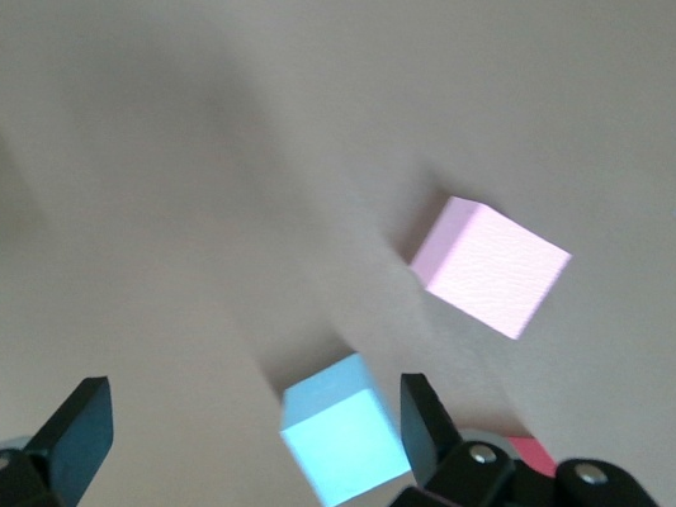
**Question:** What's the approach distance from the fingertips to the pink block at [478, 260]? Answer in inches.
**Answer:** 4.9

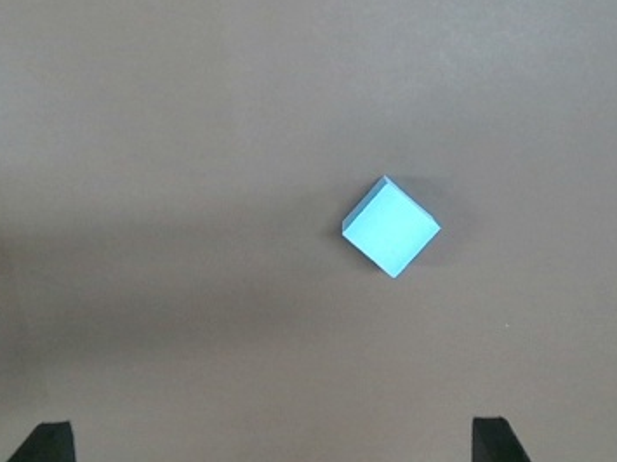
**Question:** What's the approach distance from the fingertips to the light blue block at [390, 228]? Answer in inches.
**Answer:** 16.0

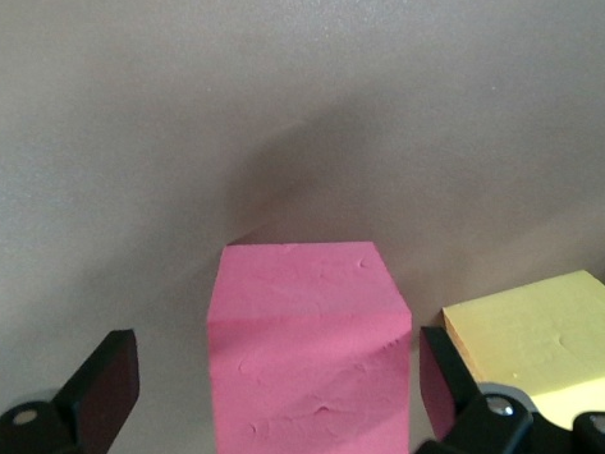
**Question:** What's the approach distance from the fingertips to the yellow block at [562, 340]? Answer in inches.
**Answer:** 0.4

